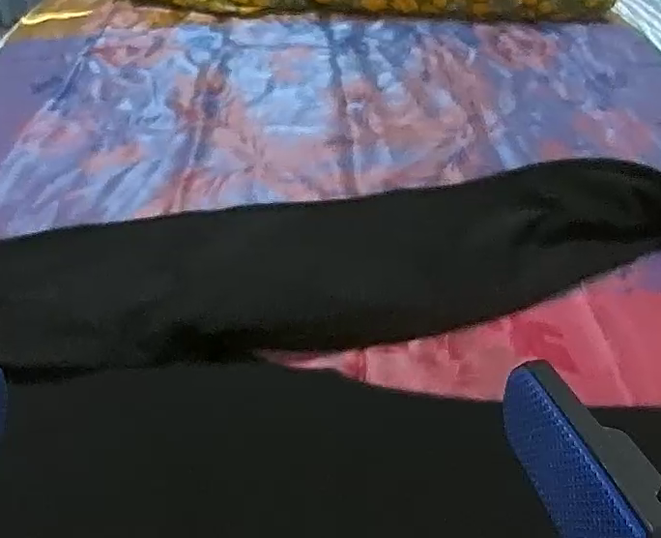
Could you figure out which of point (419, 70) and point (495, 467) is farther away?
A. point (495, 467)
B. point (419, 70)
B. point (419, 70)
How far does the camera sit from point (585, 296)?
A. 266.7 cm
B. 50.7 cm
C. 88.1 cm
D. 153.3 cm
B. 50.7 cm
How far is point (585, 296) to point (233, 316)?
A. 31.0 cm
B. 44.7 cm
A. 31.0 cm
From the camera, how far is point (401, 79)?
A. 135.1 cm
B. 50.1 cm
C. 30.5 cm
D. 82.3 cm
D. 82.3 cm
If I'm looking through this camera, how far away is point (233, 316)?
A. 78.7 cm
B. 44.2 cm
B. 44.2 cm
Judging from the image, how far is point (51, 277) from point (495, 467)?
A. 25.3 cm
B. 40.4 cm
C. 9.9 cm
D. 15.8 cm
B. 40.4 cm
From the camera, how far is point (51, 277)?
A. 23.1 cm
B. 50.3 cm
B. 50.3 cm
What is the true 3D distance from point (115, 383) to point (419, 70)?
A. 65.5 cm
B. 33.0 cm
A. 65.5 cm
